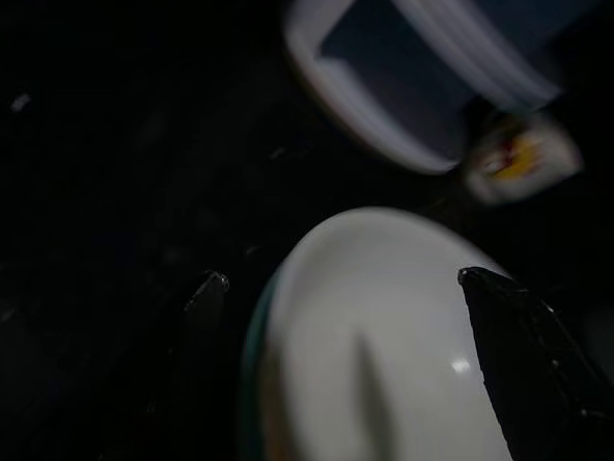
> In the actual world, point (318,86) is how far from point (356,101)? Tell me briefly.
Around 0.033 m.
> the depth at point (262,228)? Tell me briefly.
Close to 0.243 m.
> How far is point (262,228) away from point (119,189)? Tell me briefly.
That's roughly 0.078 m.
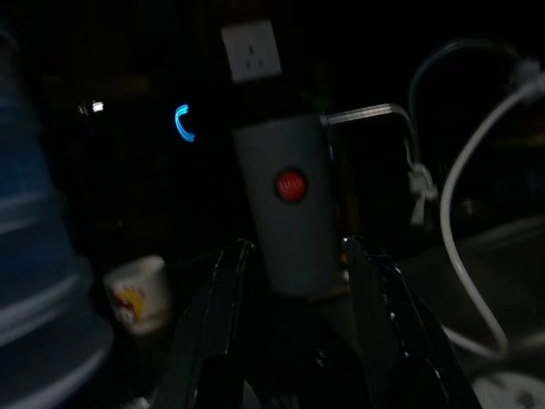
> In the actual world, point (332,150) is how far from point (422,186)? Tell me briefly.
Around 0.171 m.
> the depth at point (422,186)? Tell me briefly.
Close to 0.576 m.
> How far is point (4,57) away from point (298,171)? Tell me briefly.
That's roughly 0.393 m.
